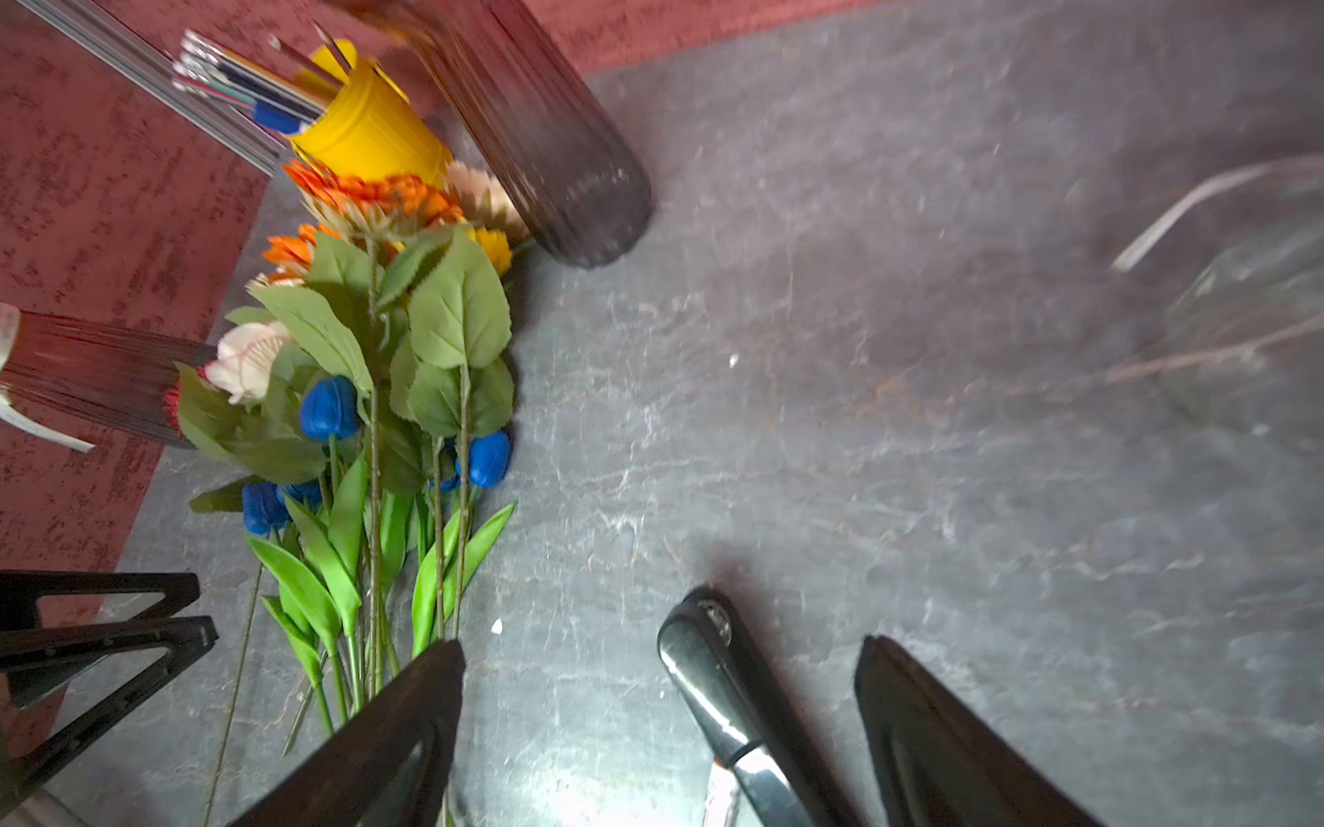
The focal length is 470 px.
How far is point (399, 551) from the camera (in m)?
0.358
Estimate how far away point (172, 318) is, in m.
0.591
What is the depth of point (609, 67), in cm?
45.3
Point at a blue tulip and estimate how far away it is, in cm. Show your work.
Position in the image: (328, 415)
Edge pixels: (325, 379), (331, 435)
Span in the image = √((331 − 325)² + (435 − 379)²) = 56 px
Actual span ≈ 3.8 cm
Distance from the camera = focal length × actual span ÷ span in the image = 470 × 3.8 ÷ 56 = 31.9 cm
